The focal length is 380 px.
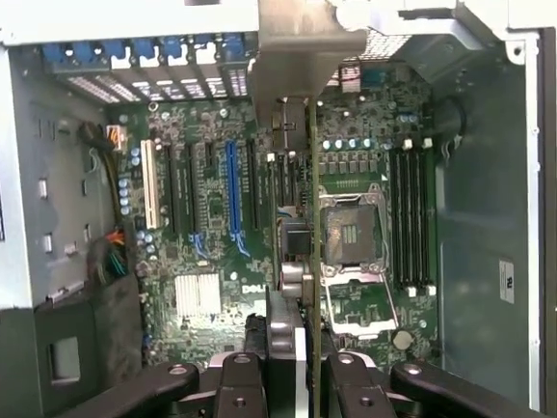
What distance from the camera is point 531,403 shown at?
25.3 centimetres

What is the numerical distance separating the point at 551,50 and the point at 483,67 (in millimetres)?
46

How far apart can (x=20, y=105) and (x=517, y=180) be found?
0.330 metres

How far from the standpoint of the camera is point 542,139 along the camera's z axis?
24.4 centimetres

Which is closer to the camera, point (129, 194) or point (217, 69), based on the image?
point (217, 69)

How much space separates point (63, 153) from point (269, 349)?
0.255 m

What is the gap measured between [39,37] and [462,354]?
0.419 metres

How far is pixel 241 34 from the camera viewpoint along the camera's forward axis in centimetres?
25.8

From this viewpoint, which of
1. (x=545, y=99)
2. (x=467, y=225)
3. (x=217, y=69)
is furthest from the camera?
(x=467, y=225)

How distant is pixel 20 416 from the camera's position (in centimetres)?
23.7

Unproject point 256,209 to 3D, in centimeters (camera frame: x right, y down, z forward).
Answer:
(-2.2, 0.1, 38.2)

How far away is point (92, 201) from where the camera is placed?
1.093ft

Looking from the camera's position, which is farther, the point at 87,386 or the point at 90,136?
the point at 90,136

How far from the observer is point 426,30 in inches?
9.92

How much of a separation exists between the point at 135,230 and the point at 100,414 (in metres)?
0.317

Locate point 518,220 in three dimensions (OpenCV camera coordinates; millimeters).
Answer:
(162, 8, 258)

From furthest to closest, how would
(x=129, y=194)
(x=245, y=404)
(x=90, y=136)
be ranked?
(x=129, y=194) > (x=90, y=136) > (x=245, y=404)

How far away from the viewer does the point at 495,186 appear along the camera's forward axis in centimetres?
28.8

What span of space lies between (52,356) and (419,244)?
0.338 metres

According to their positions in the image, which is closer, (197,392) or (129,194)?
(197,392)

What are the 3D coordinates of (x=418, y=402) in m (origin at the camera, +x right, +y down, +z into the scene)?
(0.035, 0.048, 0.094)

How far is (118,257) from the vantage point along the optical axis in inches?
13.68

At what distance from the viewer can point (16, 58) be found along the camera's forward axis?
0.236 meters
